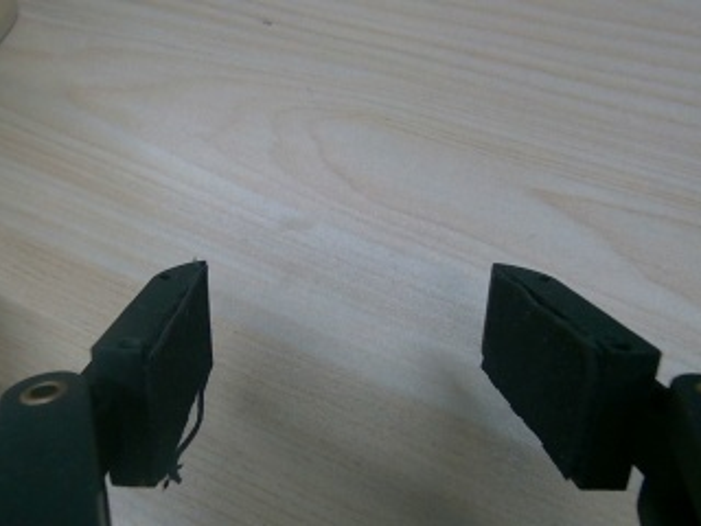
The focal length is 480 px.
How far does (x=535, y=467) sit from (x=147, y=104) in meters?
0.155

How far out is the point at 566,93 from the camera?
0.534 feet

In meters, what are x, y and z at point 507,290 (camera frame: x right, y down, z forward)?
(0.028, 0.005, 0.090)

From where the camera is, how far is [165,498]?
0.102 m

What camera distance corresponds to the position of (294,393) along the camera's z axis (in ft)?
0.374

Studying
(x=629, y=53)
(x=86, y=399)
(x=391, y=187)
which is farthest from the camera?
(x=629, y=53)

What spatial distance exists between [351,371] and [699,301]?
92 mm

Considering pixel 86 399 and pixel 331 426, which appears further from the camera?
pixel 331 426

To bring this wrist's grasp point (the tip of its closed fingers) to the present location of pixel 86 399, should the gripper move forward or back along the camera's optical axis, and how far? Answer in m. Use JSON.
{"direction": "back", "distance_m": 0.054}

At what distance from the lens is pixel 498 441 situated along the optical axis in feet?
0.367

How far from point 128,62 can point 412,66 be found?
0.332ft

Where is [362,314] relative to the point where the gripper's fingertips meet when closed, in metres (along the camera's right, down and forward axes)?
(0.005, 0.007, 0.011)

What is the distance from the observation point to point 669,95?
6.45 inches

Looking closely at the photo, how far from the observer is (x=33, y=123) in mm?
150

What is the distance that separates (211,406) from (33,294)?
60mm

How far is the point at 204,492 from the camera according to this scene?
0.103 m

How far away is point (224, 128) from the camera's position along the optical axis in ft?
0.496

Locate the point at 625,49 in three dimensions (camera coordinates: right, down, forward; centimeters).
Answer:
(9.5, -7.4, 17.4)

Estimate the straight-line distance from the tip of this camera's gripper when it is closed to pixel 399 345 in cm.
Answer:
2.1

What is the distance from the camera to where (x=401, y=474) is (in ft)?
0.352

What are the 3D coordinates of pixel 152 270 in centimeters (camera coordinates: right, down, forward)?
(-5.5, 0.2, 12.7)

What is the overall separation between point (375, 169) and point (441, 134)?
25 mm

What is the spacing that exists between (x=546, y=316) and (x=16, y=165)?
0.512ft

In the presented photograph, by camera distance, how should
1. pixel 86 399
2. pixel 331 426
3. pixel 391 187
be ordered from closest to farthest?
pixel 86 399
pixel 331 426
pixel 391 187

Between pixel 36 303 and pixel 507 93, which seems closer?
pixel 36 303

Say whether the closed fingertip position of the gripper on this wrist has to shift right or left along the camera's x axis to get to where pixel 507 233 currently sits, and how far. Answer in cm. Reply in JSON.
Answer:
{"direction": "right", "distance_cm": 4.5}

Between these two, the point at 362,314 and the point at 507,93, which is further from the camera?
the point at 507,93
